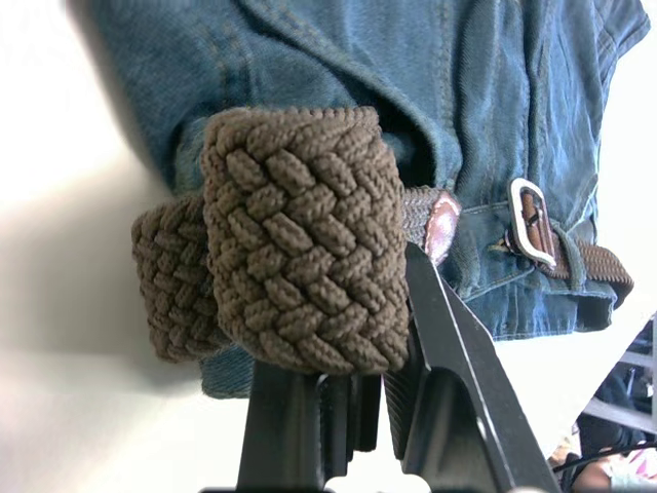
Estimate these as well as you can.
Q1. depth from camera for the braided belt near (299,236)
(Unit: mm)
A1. Approx. 56 millimeters

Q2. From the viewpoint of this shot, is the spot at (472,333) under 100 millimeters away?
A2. Yes

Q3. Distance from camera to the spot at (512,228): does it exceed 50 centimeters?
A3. No

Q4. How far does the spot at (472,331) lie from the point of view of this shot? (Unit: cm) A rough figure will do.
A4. Approx. 7 centimeters

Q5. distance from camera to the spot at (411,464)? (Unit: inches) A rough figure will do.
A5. Approx. 3 inches

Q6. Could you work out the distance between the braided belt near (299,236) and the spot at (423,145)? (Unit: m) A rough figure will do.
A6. Approx. 0.11 meters

